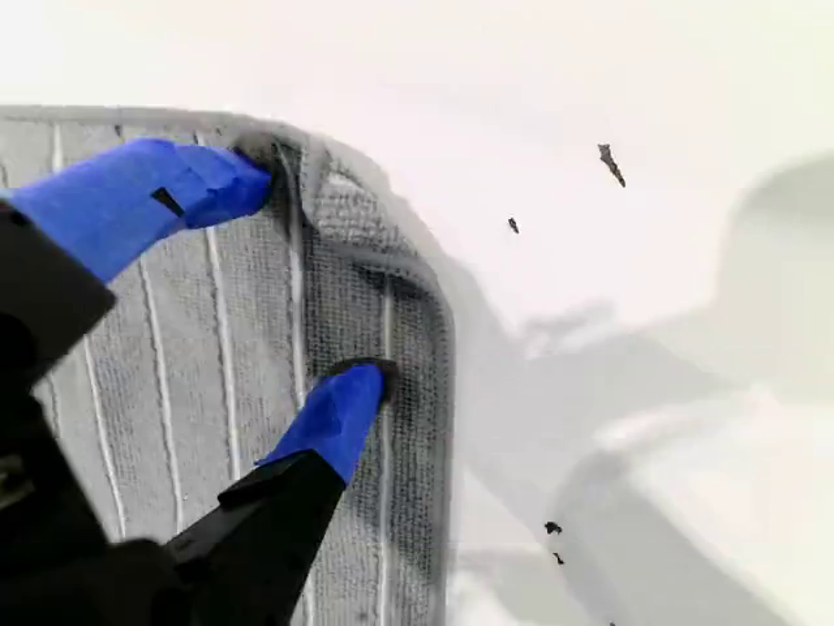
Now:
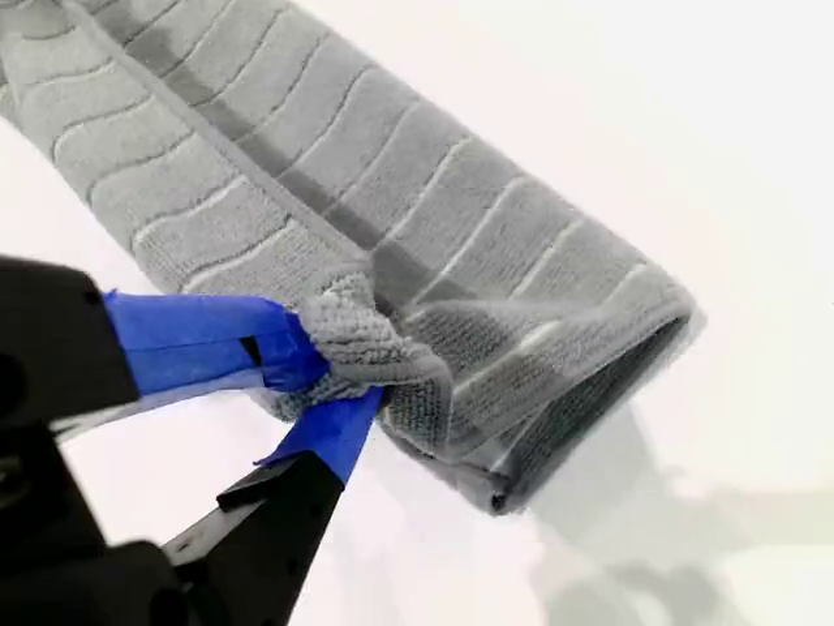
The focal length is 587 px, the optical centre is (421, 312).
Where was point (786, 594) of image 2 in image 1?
out of view
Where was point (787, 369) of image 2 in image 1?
[540, 564]
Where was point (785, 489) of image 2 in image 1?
out of view
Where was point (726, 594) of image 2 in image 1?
out of view
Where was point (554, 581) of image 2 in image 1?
out of view
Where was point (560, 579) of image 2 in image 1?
out of view
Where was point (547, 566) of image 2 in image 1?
out of view
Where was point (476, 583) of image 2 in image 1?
out of view
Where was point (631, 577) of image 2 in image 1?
out of view
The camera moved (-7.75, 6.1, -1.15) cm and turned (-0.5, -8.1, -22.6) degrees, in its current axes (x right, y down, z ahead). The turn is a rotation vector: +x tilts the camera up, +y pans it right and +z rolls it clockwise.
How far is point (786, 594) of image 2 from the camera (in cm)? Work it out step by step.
In image 1: out of view, so can't triangulate
Depth ≈ 17.0 cm
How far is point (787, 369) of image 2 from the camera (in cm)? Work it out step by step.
In image 1: (540, 564)
Lens distortion: small
With the camera's turn undone = (540, 564) rotated by (0.5, 8.1, 22.6) degrees = (517, 608)
Parallax in x = 517 - 787 = -270 px
Pixels from centre = 517 - 421 = 96 px
Depth = (focal length · move right - pixels from centre · move ahead) / parallax = (587 · (-7.75) - 96 · (-1.15)) / (-270) = (-4549.25 - (-110.4)) / (-270) = -4438.85 / (-270) = 16.4 cm
